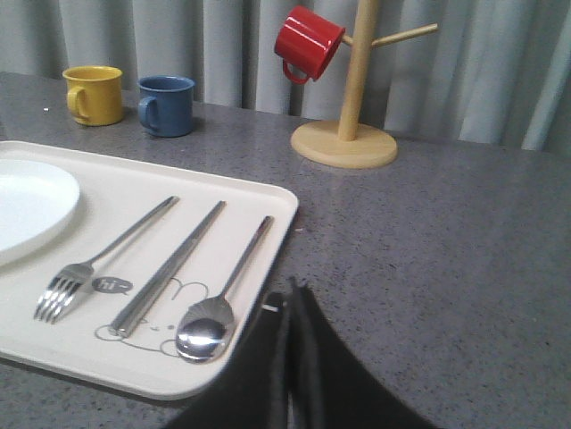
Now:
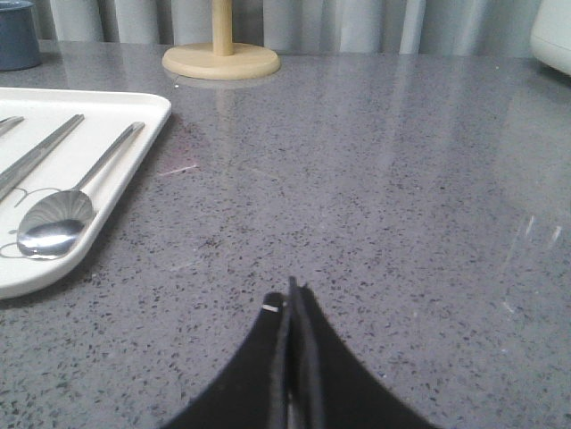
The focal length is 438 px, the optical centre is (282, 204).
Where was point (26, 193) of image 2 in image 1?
[180, 285]
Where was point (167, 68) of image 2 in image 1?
[294, 148]
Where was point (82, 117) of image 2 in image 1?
[225, 204]
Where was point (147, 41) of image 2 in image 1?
[279, 110]
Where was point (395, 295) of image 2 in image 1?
out of view
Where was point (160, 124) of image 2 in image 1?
[287, 222]
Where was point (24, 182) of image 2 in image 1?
[179, 273]
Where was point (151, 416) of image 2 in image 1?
out of view
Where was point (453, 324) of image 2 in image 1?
out of view
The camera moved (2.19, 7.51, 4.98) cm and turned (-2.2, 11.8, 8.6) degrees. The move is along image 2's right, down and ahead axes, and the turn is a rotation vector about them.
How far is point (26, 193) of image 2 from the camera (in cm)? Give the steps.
Same point in image 1: (180, 285)
Lens distortion: small
Corrected for the turn = (180, 285) rotated by (2.2, -11.8, -8.6) degrees = (93, 295)
Disparity in y = 295 − 193 = 102 px
Pixels from centre = 295 − 204 = 91 px
Depth = (focal length × move down − pixels from centre × move ahead) ÷ disparity = (438 × 7.51 − 91 × 4.98) ÷ 102 = (3289.38 − 453.18) ÷ 102 = 2836.2 ÷ 102 = 27.8 cm
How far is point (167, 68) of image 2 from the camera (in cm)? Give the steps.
Same point in image 1: (294, 148)
Lens distortion: small
Corrected for the turn = (294, 148) rotated by (2.2, -11.8, -8.6) degrees = (193, 135)
Disparity in y = 135 − 68 = 67 px
Pixels from centre = 135 − 204 = -69 px
Depth = (focal length × move down − pixels from centre × move ahead) ÷ disparity = (438 × 7.51 − (-69) × 4.98) ÷ 67 = (3289.38 − (-343.62)) ÷ 67 = 3633 ÷ 67 = 54.2 cm
